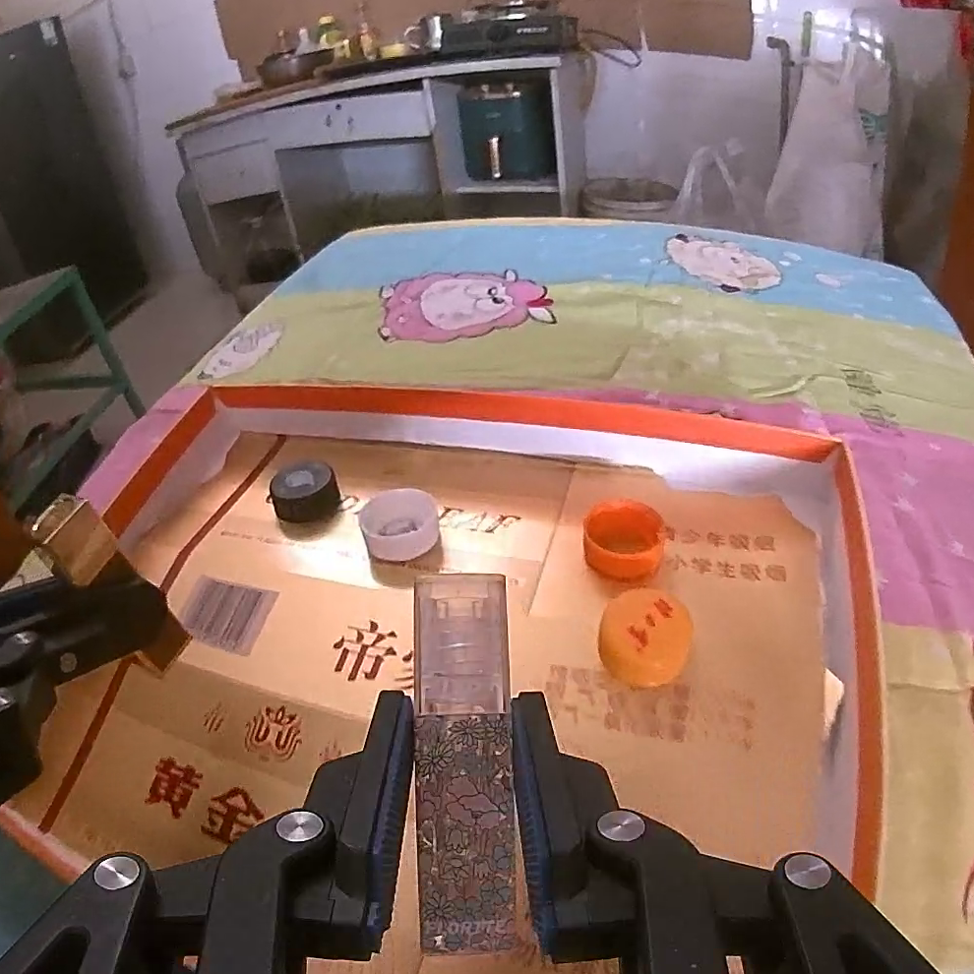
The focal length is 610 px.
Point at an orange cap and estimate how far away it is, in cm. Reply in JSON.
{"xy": [643, 635], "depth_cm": 17.9}
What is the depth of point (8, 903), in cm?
15.3
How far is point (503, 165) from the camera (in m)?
1.402
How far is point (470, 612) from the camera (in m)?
0.130
